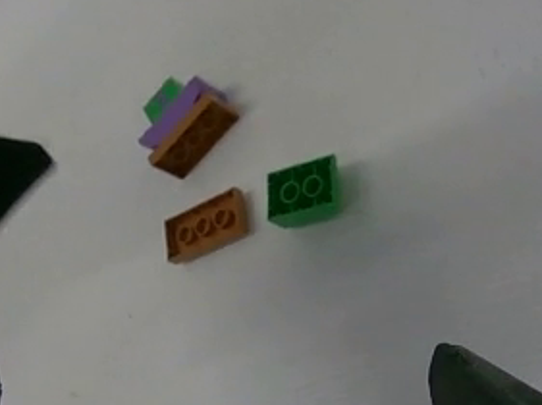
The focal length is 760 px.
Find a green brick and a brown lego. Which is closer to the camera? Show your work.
Green brick: pixel (303, 193), depth ≈ 45.3 cm
Brown lego: pixel (213, 224), depth ≈ 50.6 cm
Depths: 45.3 < 50.6
Answer: green brick
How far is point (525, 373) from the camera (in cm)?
36.5
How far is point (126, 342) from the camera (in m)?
0.543
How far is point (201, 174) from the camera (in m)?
0.536
